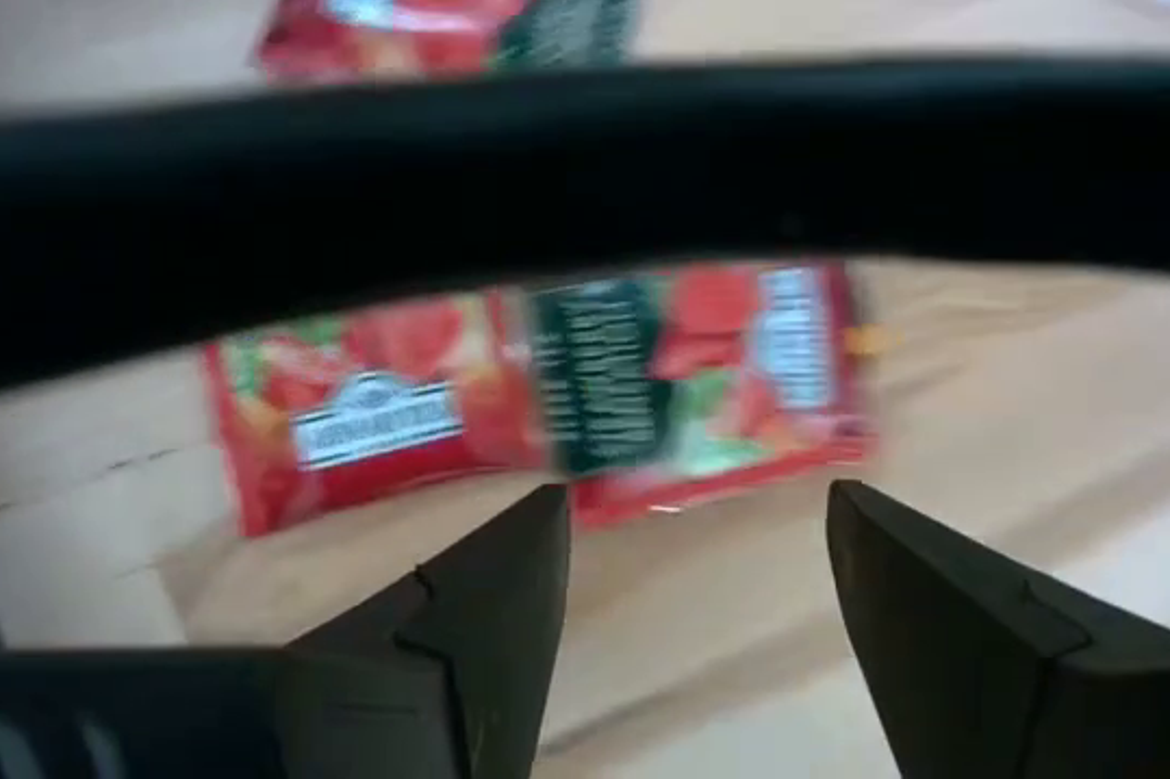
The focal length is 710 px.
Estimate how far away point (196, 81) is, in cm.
15.5
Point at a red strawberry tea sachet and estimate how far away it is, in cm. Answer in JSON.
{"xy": [695, 359], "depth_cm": 17.6}
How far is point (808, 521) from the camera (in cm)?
18.4
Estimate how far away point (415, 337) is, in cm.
16.3
